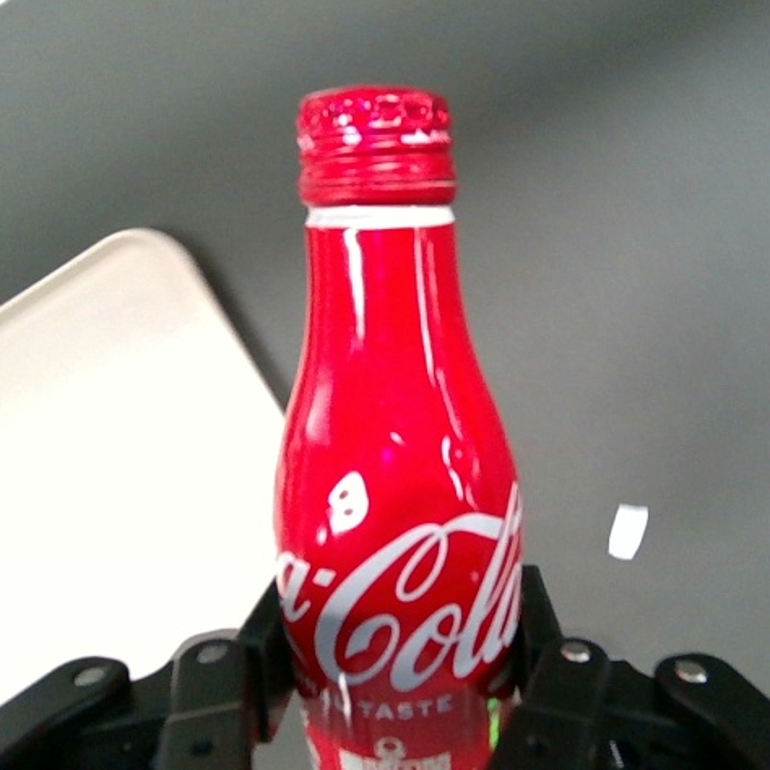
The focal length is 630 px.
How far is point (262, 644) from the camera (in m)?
0.114
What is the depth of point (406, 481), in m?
0.109
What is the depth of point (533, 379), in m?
0.360
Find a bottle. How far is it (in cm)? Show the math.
Position in the image: (398, 541)
Edge pixels: (286, 428), (502, 428)
Size in pixels = 502 - 286 = 216 px
Actual size ≈ 4.1 cm
Depth = focal length × actual size / size in pixels = 630 × 4.1 / 216 = 12.0 cm
